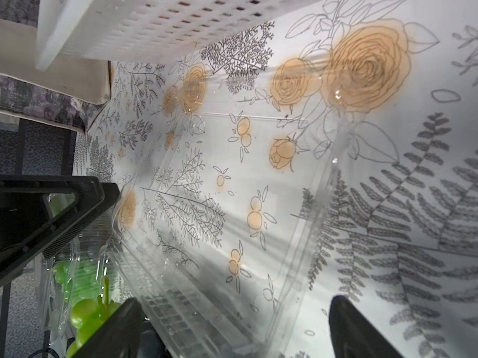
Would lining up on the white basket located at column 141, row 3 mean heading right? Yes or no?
no

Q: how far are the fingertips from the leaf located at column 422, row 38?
127 millimeters

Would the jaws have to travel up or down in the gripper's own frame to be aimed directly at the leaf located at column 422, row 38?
up

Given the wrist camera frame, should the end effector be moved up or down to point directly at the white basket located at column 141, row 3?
up

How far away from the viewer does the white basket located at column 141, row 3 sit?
117 millimeters

